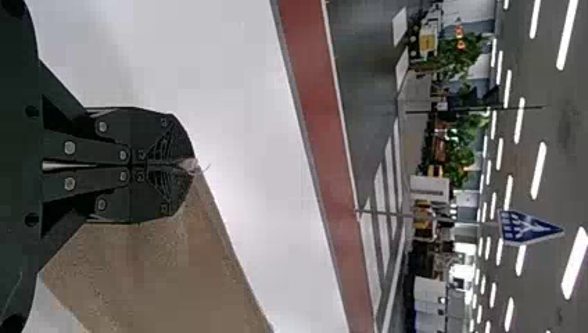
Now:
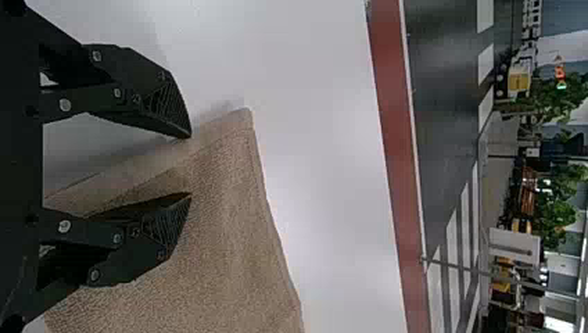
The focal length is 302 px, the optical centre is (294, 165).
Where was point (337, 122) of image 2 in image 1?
[258, 109]
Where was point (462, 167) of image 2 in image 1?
[384, 124]
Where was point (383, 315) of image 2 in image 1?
[311, 255]
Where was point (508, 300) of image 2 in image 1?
[427, 234]
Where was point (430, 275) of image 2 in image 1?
[363, 223]
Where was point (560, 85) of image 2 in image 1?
[460, 44]
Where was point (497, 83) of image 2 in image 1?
[410, 44]
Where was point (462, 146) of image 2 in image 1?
[383, 104]
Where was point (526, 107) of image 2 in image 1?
[434, 65]
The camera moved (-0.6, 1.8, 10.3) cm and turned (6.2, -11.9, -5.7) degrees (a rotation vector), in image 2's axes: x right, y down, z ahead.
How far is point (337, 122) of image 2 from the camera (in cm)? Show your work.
Match in image 1: (258, 109)
Lens distortion: small
With the camera's turn undone = (258, 109) rotated by (-6.2, 11.9, 5.7) degrees = (325, 142)
Disparity in y = 142 − 122 = 20 px
Pixels from centre = 142 − 165 = -23 px
Depth = (focal length × move down − pixels from centre × move ahead) ÷ disparity = (302 × 1.8 − (-23) × 10.3) ÷ 20 = (543.6 − (-236.9)) ÷ 20 = 780.5 ÷ 20 = 39.0 cm
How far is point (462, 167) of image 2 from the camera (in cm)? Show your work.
Match in image 1: (384, 124)
Lens distortion: small
With the camera's turn undone = (384, 124) rotated by (-6.2, 11.9, 5.7) degrees = (459, 168)
Disparity in x = 459 − 462 = -3 px, too small to triangulate
Depth ≈ 483.7 cm
